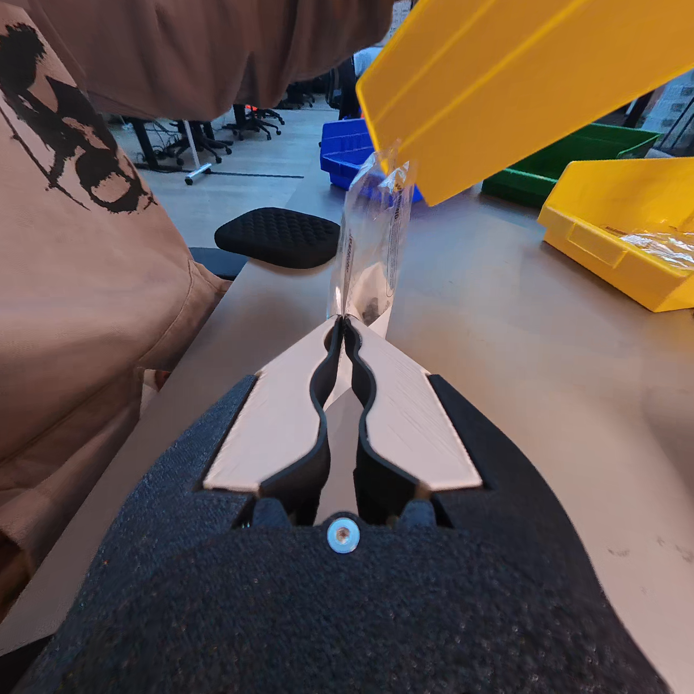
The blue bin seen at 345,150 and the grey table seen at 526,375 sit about 0.584 meters from each other.
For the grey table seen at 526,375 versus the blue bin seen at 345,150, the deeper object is the blue bin.
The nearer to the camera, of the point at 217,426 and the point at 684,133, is the point at 217,426.
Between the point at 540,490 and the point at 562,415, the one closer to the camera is the point at 540,490.
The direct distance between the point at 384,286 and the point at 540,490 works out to 0.114 meters.
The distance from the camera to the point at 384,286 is 0.155 meters.
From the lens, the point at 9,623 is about 0.137 meters away.
